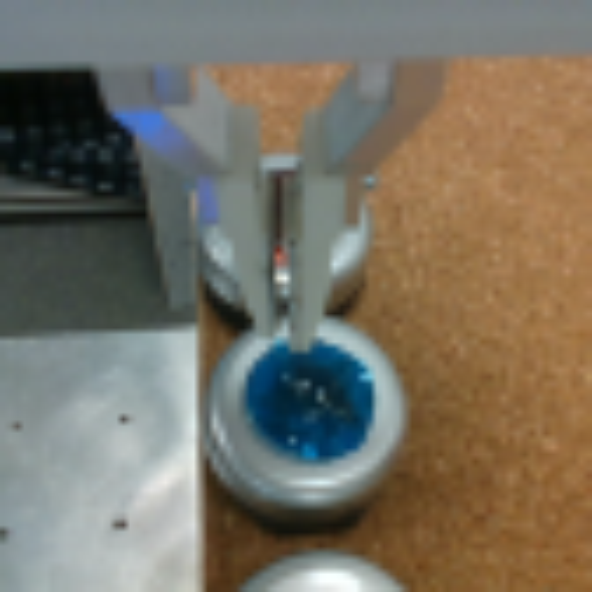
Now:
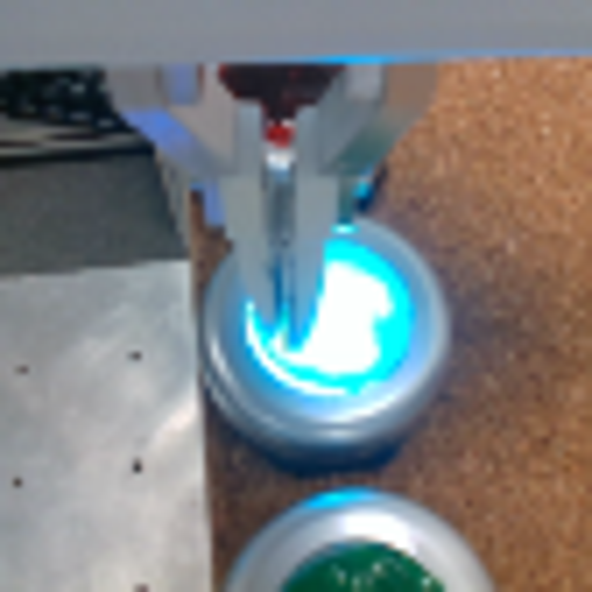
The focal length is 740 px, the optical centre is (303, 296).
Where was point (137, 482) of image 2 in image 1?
[120, 540]
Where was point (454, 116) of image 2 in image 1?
[420, 240]
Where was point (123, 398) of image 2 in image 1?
[110, 458]
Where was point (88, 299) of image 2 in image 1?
[83, 362]
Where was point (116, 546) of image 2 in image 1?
out of view
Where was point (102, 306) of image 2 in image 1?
[96, 369]
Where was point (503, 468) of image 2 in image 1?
[448, 539]
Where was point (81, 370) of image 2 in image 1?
[72, 429]
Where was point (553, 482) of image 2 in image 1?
[488, 553]
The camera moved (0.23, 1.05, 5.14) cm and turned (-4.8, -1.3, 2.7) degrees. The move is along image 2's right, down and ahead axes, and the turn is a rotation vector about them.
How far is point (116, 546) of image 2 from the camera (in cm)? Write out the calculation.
In image 1: out of view, so can't triangulate
Estimated depth ≈ 62.5 cm
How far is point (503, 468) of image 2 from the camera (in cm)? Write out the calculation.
In image 1: (448, 539)
Lens distortion: small
Without the rotation = (448, 539) rotated by (4.8, 1.3, -2.7) degrees = (472, 466)
Parallax in x = 472 - 503 = -31 px
Pixels from centre = 472 - 303 = 169 px
Depth = (focal length · move right - pixels from centre · move ahead) / parallax = (740 · 0.23 - 169 · 5.14) / (-31) = (170.2 - 868.66) / (-31) = -698.46 / (-31) = 22.5 cm
